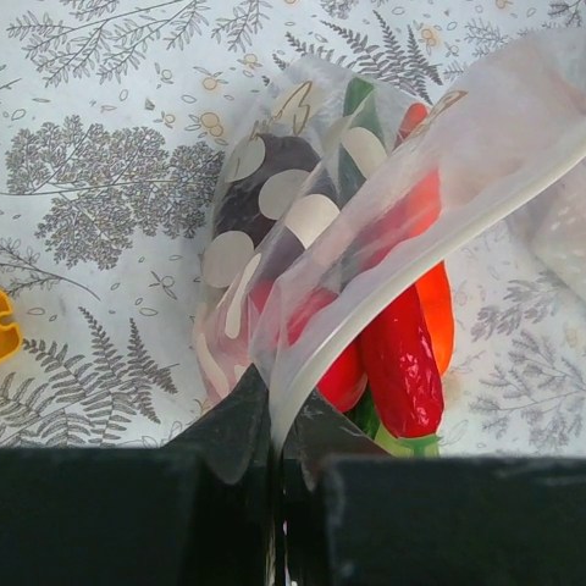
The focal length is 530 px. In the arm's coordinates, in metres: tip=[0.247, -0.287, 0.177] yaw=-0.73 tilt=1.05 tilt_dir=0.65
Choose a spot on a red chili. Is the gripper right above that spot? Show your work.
Red chili: at (396, 348)
Where the gripper would land: (191, 370)
Offset right in the image ≈ 0.055 m
Offset up in the image ≈ 0.008 m
Image right, in the arm's axes = (cos(yaw), sin(yaw)) = (cos(-0.73), sin(-0.73)) = (0.745, -0.667)
Image up, in the arm's axes = (-sin(yaw), cos(yaw)) = (0.667, 0.745)
Move = offset right · image right + offset up · image up = 0.055 · (0.745, -0.667) + 0.008 · (0.667, 0.745) = (0.046, -0.031) m
New position = tip + move = (0.247, -0.287) + (0.046, -0.031) = (0.293, -0.318) m
Distance to move = √(0.046² + (-0.031)²) = 0.055 m
Lined up (within 0.02 m)? 0.055 ≥ 0.02, so no
